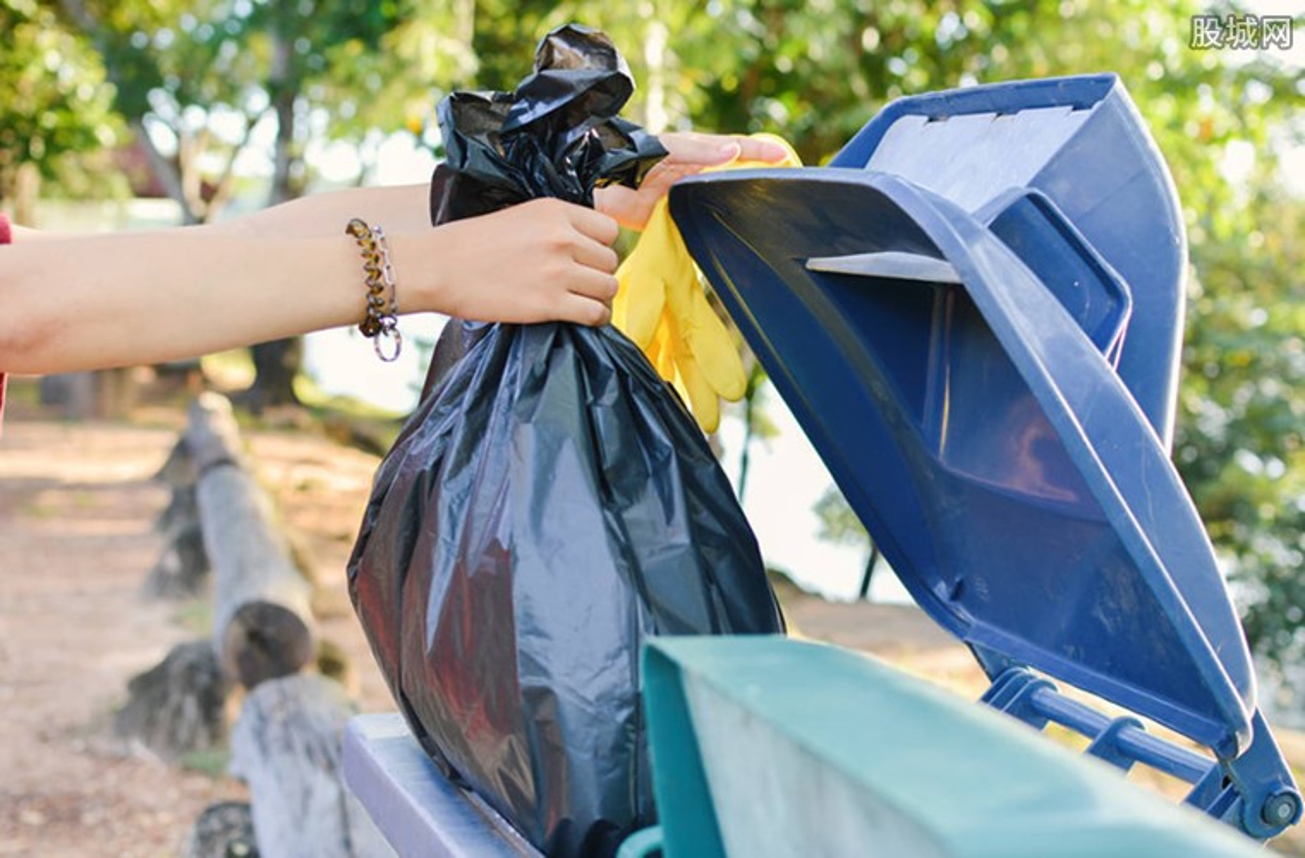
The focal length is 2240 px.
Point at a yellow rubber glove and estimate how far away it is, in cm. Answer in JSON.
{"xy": [680, 313], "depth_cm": 183.3}
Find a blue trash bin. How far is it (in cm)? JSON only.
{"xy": [1010, 405], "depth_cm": 157.0}
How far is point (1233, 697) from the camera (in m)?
1.461
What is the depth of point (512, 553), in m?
1.552
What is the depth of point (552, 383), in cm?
161.4
